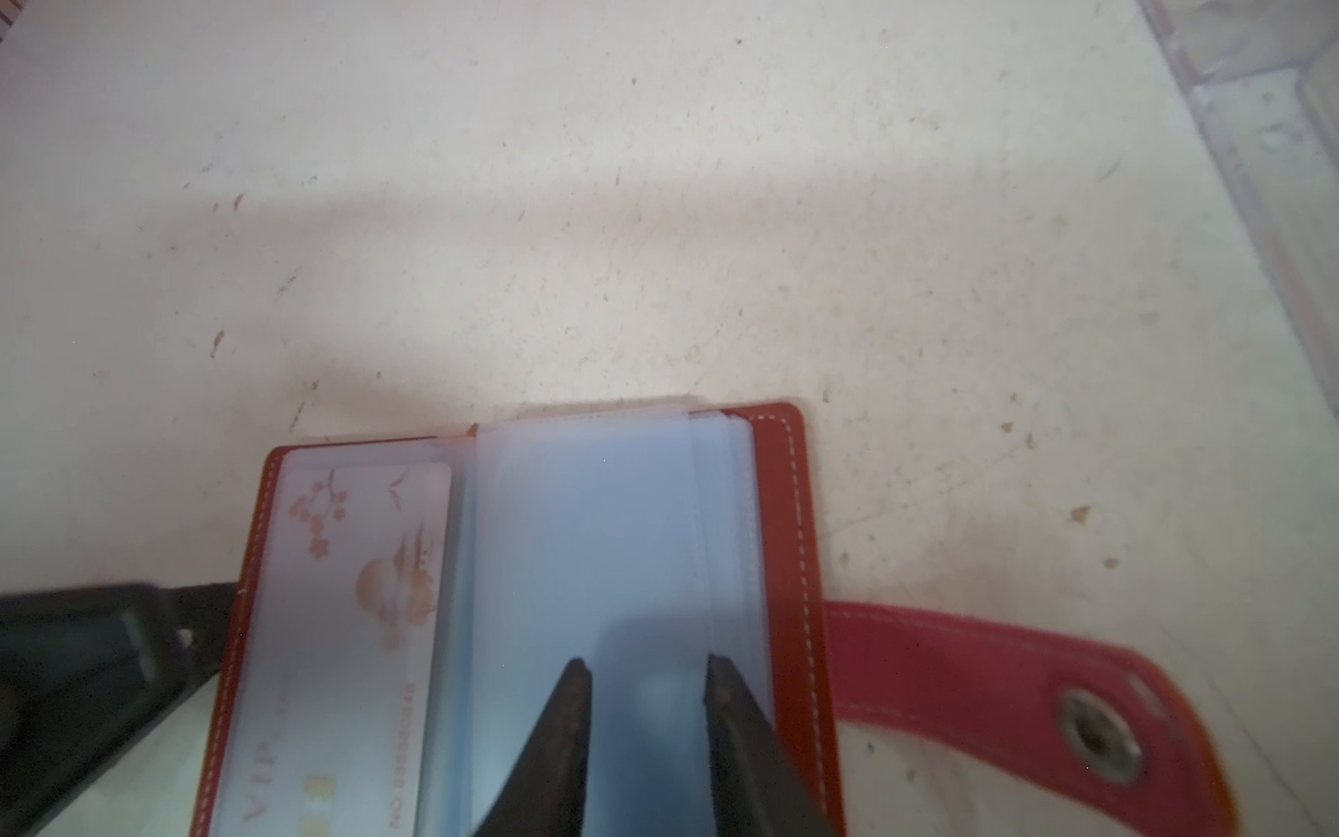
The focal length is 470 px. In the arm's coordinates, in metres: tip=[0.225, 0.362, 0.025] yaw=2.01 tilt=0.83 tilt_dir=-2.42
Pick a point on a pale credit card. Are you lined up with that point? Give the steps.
Pale credit card: pixel (323, 757)
Spot straight below the gripper: (641, 681)
Gap right in the picture ≈ -0.081 m
Gap up in the picture ≈ -0.019 m
Picture right, in the arm's axes = (cos(yaw), sin(yaw)) = (cos(2.01), sin(2.01)) = (-0.425, 0.905)
Picture up, in the arm's axes = (-sin(yaw), cos(yaw)) = (-0.905, -0.425)
Move = gap right × picture right + gap up × picture up = -0.081 × (-0.425, 0.905) + (-0.019) × (-0.905, -0.425) = (0.052, -0.065) m
Target = tip + move = (0.225, 0.362) + (0.052, -0.065) = (0.277, 0.297) m
Length of the move = √(0.052² + (-0.065)²) = 0.083 m
Lined up (within 0.02 m)? 0.083 ≥ 0.02, so no
